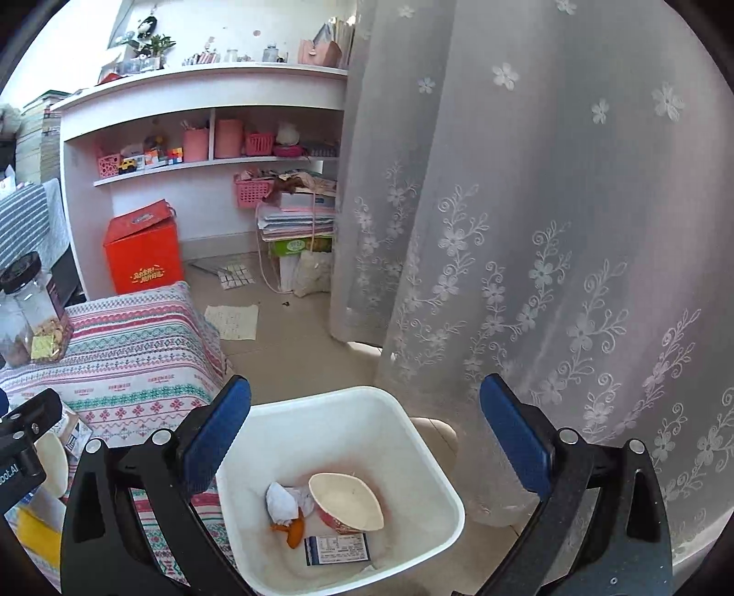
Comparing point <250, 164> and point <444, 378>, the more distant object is point <250, 164>.
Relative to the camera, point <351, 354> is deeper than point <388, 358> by 8.3 inches.
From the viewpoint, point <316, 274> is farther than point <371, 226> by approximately 12.0 inches.
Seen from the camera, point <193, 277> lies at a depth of 37.7 inches.
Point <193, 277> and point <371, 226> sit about 31.0 inches from each other.
